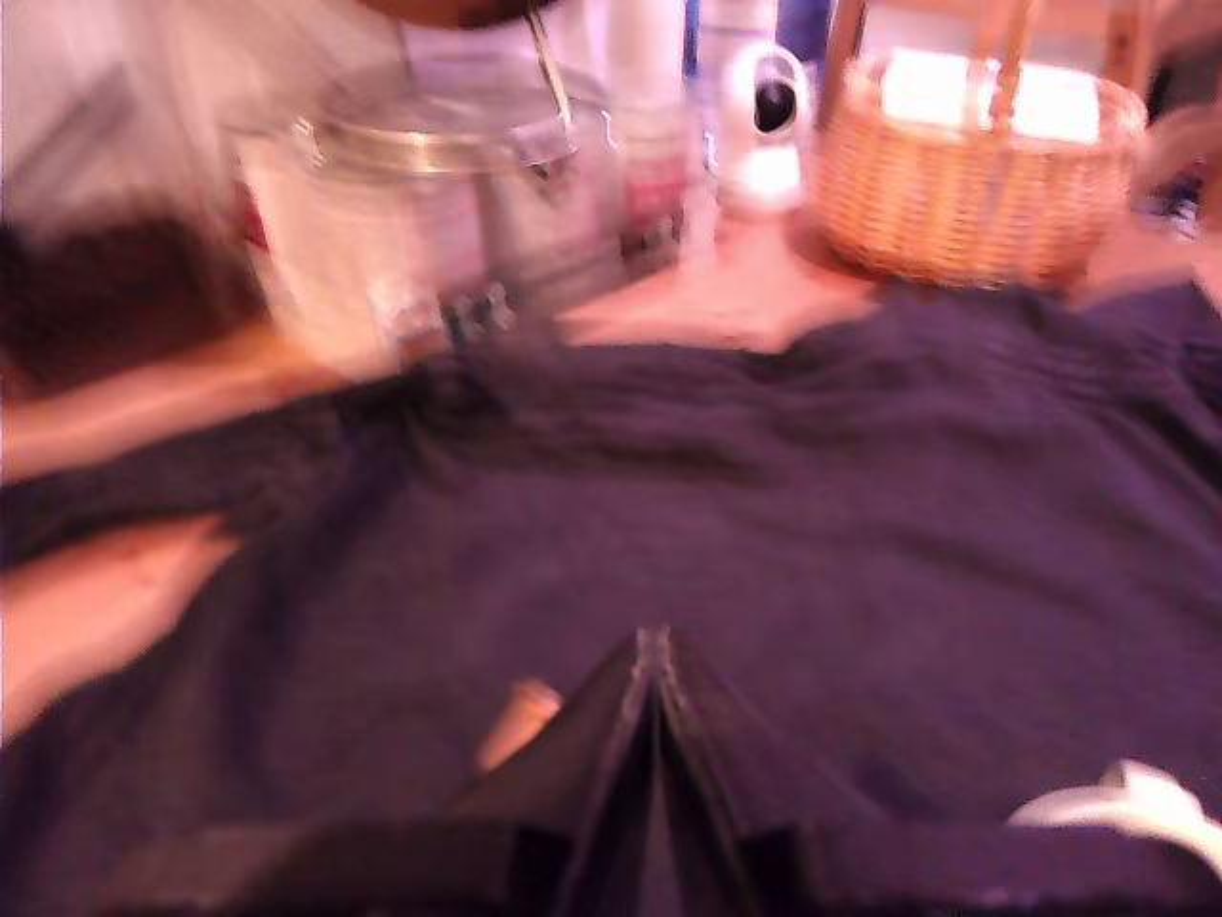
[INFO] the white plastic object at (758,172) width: 8.4 centimetres
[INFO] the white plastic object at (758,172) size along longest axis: 14.9 centimetres
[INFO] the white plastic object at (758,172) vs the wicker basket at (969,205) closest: the wicker basket
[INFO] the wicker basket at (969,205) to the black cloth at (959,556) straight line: 30.0 centimetres
